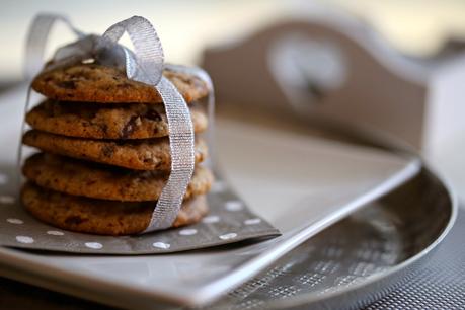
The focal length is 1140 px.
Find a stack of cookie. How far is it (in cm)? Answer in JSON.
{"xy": [106, 151], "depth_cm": 42.3}
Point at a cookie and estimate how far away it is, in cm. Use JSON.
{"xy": [105, 179], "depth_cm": 43.2}
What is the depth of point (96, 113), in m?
0.428
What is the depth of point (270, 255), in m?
0.405
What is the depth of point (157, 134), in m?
0.428
